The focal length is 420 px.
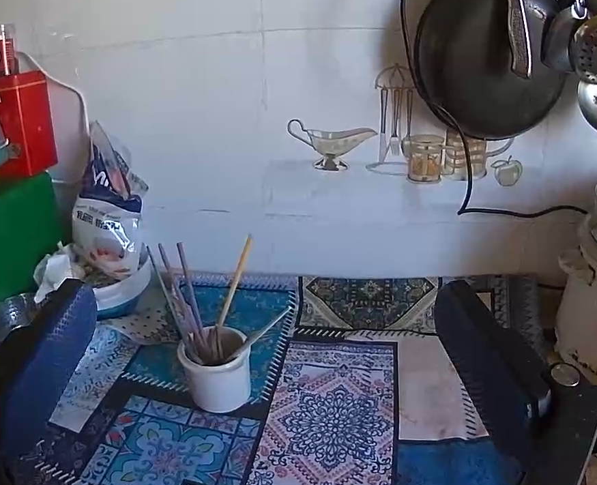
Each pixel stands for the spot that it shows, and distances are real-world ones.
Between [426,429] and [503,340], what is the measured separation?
1.613 ft

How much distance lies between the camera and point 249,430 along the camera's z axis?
521mm

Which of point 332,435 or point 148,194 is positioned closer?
point 332,435

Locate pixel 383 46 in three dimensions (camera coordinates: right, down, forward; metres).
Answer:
(0.128, -0.277, 0.549)

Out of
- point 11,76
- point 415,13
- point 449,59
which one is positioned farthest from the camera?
point 11,76

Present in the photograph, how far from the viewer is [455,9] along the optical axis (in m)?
0.443

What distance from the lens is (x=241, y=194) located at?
69.7 cm

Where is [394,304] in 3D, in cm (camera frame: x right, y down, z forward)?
(16.8, 11.2, 72.4)

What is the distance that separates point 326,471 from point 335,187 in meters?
0.422

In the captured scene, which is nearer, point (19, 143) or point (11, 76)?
point (11, 76)

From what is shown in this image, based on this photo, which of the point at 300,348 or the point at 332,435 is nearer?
the point at 332,435

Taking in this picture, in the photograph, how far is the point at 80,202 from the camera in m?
0.641

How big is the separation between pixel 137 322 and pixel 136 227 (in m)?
0.168

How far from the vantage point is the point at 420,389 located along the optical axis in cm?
57.2

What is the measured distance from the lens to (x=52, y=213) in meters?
0.699

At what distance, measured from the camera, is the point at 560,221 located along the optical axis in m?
0.629

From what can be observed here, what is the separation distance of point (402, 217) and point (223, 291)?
1.144ft

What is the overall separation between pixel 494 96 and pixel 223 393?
525mm

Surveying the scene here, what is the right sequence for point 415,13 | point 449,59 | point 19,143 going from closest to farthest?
point 449,59
point 415,13
point 19,143

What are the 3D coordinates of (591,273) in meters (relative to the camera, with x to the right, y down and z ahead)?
(0.413, 0.063, 0.490)

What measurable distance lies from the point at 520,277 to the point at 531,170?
0.641 feet

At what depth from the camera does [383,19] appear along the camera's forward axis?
1.741 ft

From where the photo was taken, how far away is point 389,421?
0.524 meters
